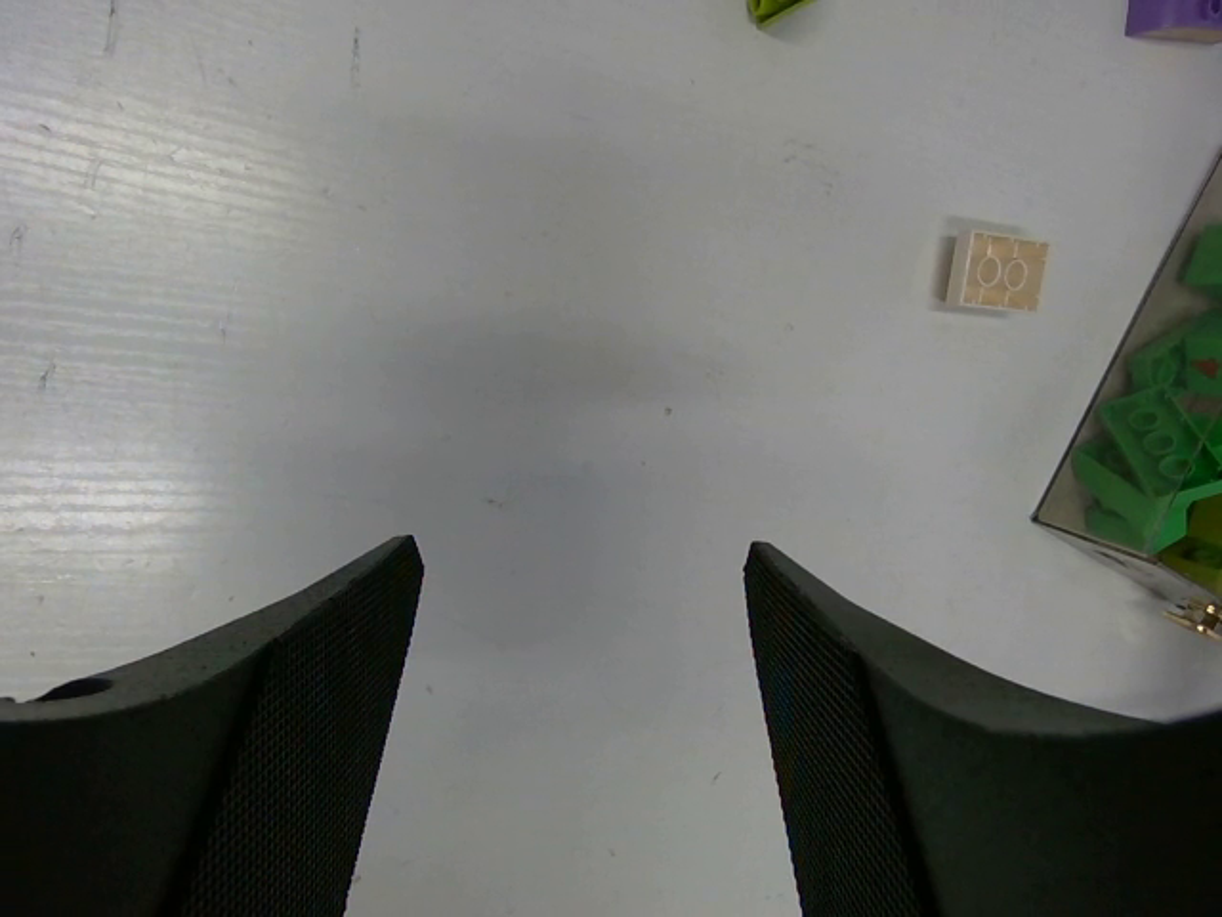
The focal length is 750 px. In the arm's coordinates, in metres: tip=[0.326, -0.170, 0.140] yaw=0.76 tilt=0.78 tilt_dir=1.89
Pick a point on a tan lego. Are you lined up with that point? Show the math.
Tan lego: at (997, 268)
Spot straight below the gripper: (455, 447)
Offset right in the image ≈ 0.228 m
Offset up in the image ≈ 0.067 m
Image right, in the arm's axes = (cos(yaw), sin(yaw)) = (cos(0.76), sin(0.76)) = (0.725, 0.689)
Image up, in the arm's axes = (-sin(yaw), cos(yaw)) = (-0.689, 0.725)
Move = offset right × image right + offset up × image up = 0.228 × (0.725, 0.689) + 0.067 × (-0.689, 0.725) = (0.119, 0.206) m
Goal = tip + move = (0.326, -0.170) + (0.119, 0.206) = (0.445, 0.036) m
Length of the move = √(0.119² + 0.206²) = 0.238 m
Lined up (within 0.02 m)? 0.238 ≥ 0.02, so no
